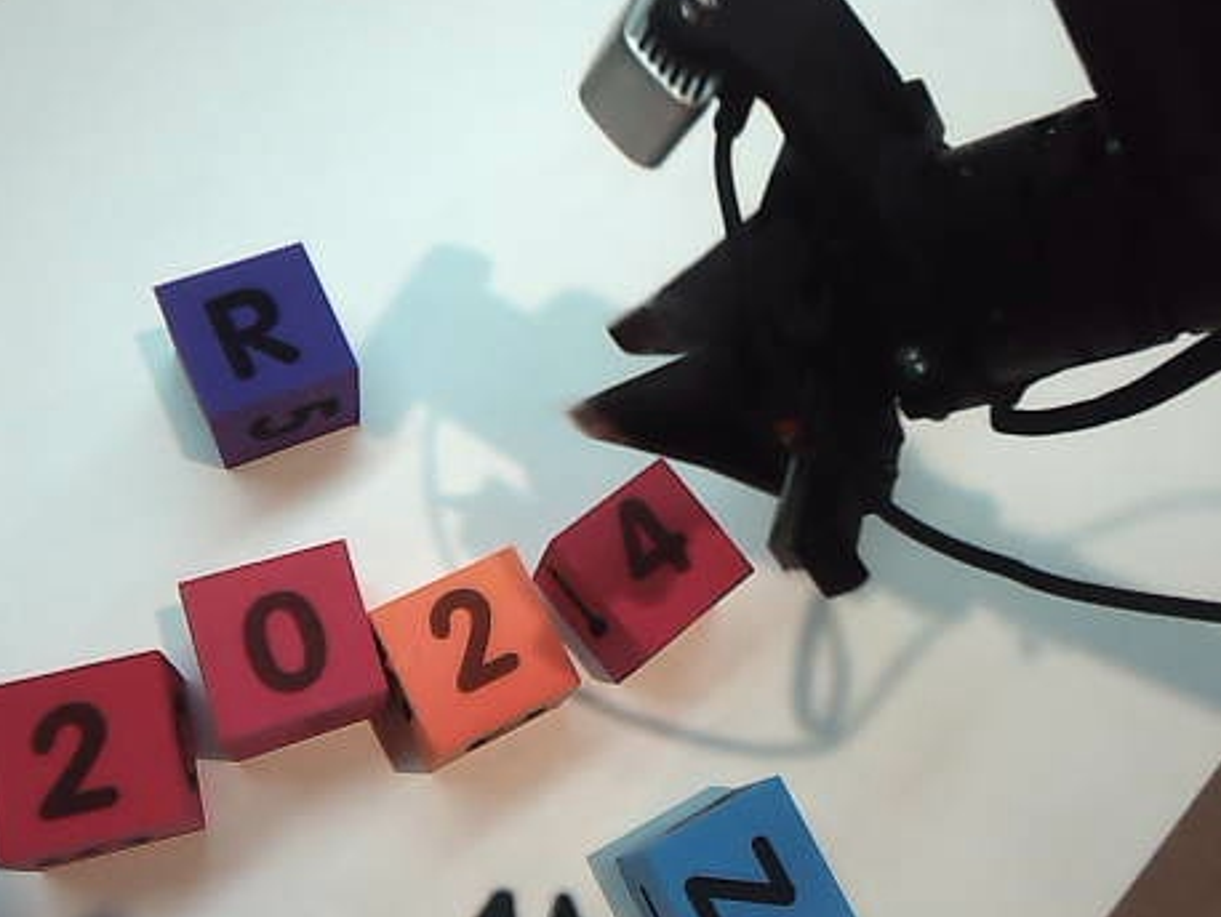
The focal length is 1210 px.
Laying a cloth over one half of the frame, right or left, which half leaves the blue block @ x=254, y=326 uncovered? right
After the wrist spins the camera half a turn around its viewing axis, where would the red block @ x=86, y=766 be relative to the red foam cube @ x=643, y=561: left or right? right
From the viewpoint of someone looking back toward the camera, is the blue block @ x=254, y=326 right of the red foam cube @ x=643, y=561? yes
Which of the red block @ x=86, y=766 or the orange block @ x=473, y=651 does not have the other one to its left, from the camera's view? the red block
